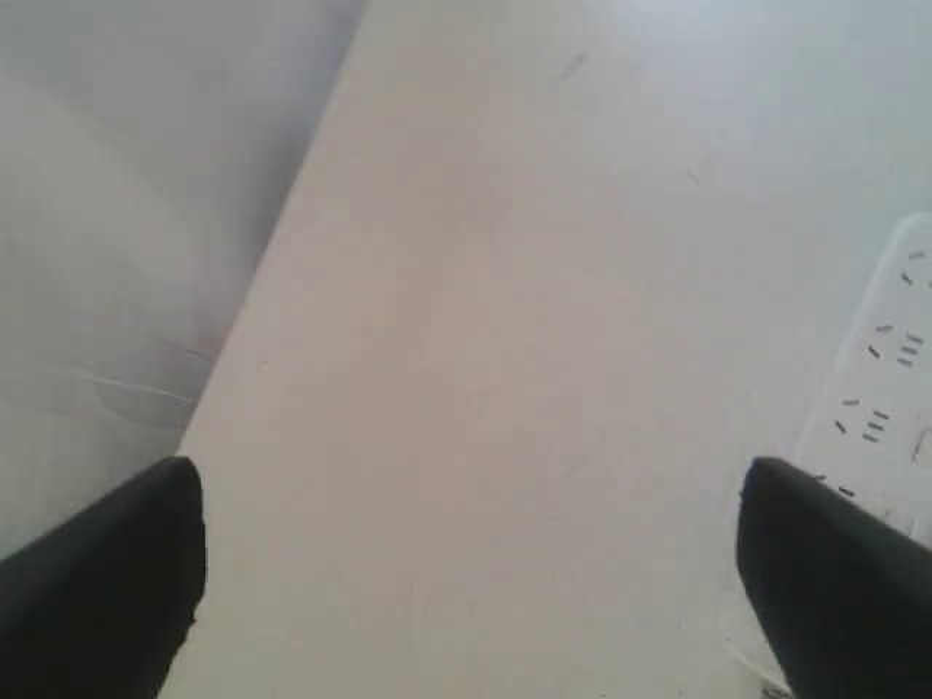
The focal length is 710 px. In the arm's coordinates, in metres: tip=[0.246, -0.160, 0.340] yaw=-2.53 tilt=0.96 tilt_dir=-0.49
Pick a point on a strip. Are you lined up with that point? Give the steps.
Strip: pixel (889, 379)
Going straight down, the gripper lands at: (812, 624)
Gap right in the picture ≈ 0.062 m
Gap up in the picture ≈ 0.119 m
Picture right, in the arm's axes = (cos(yaw), sin(yaw)) = (cos(-2.53), sin(-2.53)) = (-0.819, -0.574)
Picture up, in the arm's axes = (-sin(yaw), cos(yaw)) = (0.574, -0.819)
Move = gap right × picture right + gap up × picture up = 0.062 × (-0.819, -0.574) + 0.119 × (0.574, -0.819) = (0.018, -0.133) m
New position = tip + move = (0.246, -0.160) + (0.018, -0.133) = (0.264, -0.293) m
Distance to move = √(0.018² + (-0.133)²) = 0.134 m
Lined up (within 0.02 m)? 0.134 ≥ 0.02, so no
